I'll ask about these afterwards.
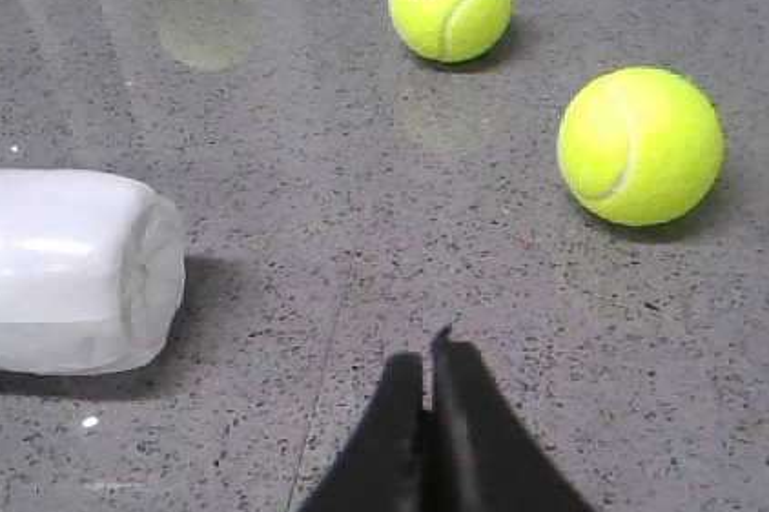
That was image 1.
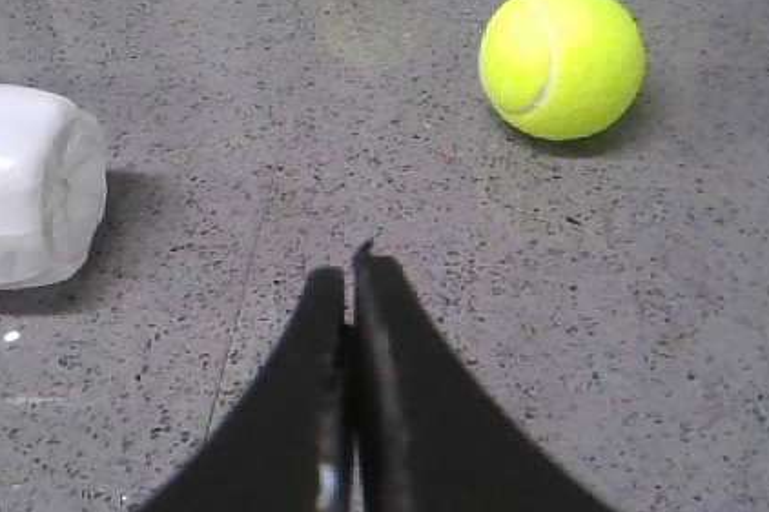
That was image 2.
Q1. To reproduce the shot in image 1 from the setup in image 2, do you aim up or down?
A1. up

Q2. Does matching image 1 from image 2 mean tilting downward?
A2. no

